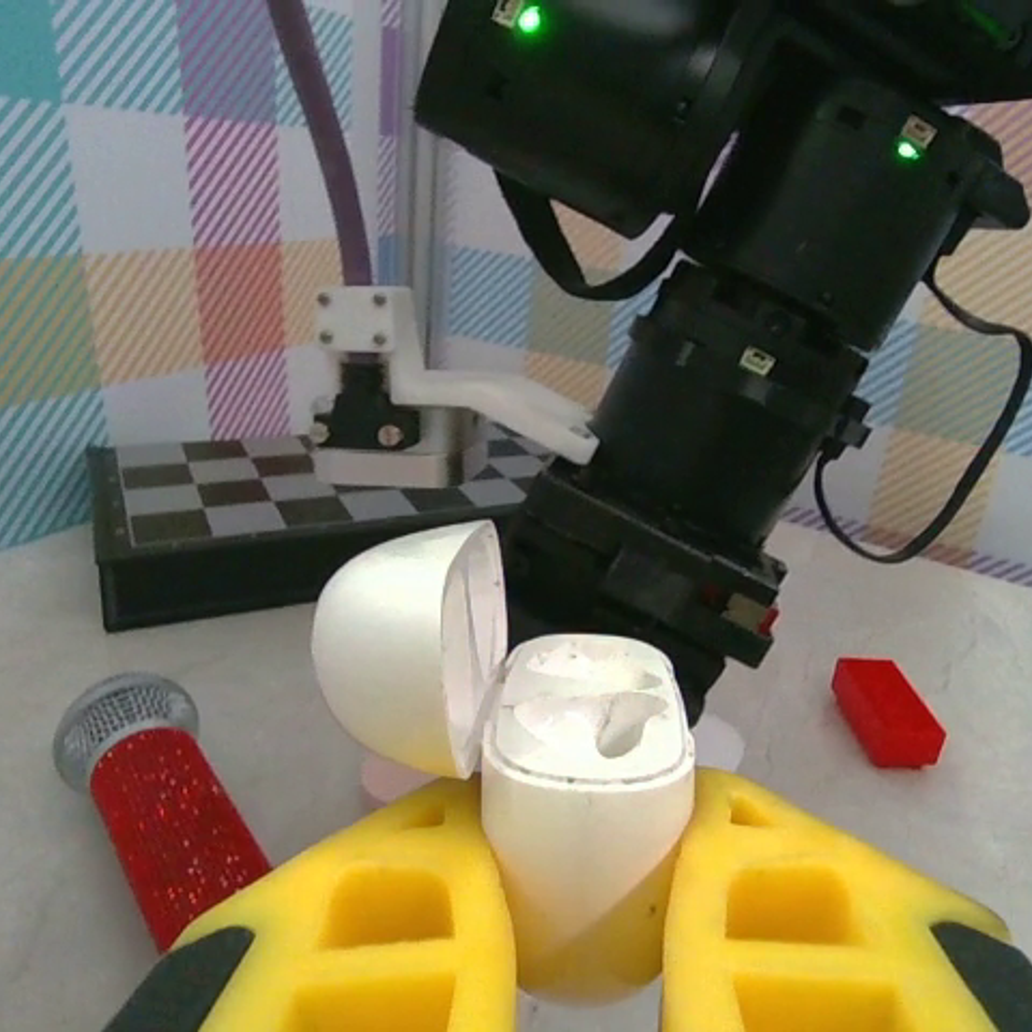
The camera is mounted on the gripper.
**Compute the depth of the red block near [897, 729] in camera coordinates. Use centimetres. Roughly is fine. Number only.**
40

